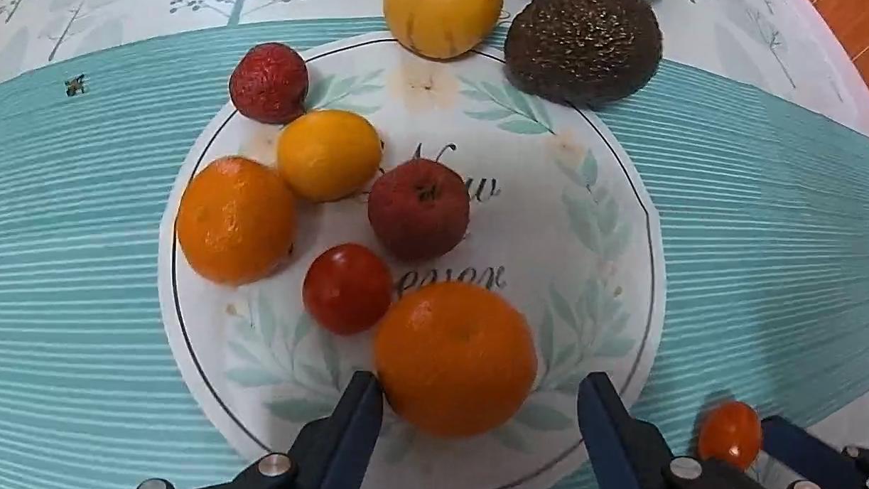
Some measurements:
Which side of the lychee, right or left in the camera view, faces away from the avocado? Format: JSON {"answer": "left"}
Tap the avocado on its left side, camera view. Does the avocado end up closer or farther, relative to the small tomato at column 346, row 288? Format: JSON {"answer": "farther"}
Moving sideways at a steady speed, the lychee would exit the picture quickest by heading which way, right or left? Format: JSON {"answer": "left"}
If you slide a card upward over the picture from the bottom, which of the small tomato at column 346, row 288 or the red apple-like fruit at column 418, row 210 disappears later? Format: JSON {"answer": "the red apple-like fruit"}
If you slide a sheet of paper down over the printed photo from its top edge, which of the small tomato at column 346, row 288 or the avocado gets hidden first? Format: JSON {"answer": "the avocado"}
